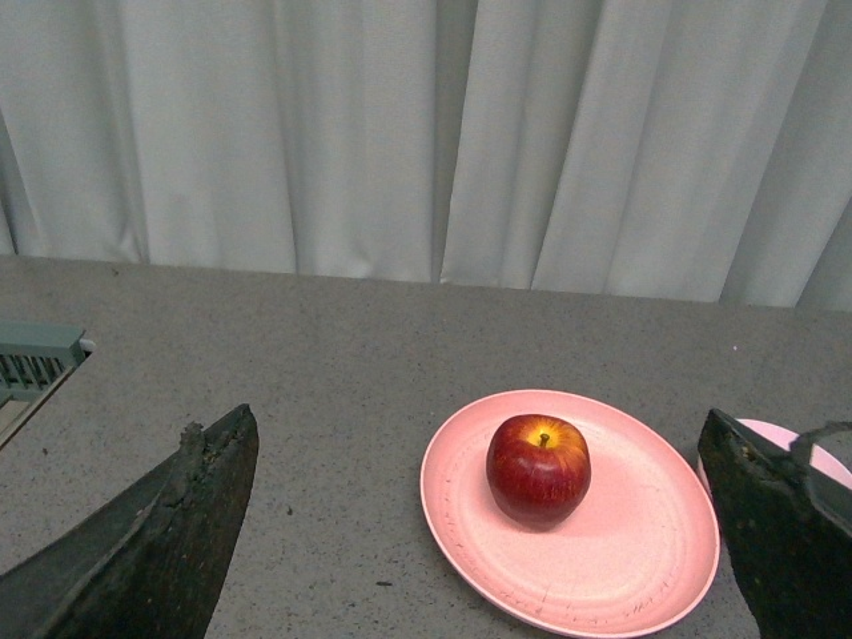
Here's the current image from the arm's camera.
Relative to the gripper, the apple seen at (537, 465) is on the right.
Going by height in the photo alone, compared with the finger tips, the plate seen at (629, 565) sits lower.
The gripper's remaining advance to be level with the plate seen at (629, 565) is 16.9 cm.
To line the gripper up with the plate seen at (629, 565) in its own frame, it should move 14.0 cm to the right and 27.7 cm down.
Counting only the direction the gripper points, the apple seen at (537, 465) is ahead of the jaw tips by 19.7 cm.
